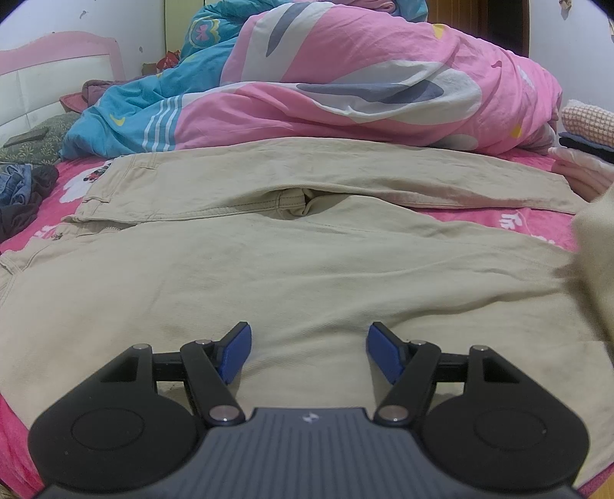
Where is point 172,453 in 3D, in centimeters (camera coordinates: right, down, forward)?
(-2.9, 4.0, 4.5)

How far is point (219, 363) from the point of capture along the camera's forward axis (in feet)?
0.326

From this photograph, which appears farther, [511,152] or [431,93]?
[511,152]

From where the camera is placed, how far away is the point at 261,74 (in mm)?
487

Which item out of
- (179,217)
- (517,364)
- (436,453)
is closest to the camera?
(436,453)

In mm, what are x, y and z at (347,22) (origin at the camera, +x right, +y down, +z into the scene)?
(68, -421, 366)

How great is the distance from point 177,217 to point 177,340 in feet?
0.456

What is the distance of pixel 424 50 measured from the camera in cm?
37.9

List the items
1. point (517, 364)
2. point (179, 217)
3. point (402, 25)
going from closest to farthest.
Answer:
point (517, 364), point (179, 217), point (402, 25)

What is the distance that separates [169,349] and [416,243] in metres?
0.195

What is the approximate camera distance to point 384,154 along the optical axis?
0.430 m

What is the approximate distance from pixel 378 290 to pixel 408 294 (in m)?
0.020

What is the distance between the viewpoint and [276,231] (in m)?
0.234

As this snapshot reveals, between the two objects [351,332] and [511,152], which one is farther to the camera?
[511,152]

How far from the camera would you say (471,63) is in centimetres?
40.9

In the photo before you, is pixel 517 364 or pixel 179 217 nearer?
pixel 517 364

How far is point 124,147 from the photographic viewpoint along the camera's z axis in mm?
489

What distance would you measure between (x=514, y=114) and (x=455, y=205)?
419mm

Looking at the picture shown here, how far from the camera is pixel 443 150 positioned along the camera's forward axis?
0.455m

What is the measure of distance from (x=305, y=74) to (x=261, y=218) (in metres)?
0.373

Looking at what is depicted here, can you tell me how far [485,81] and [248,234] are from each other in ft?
1.845

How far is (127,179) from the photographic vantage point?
14.34 inches

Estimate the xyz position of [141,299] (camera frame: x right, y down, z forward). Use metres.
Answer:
(-0.114, 0.024, 0.171)
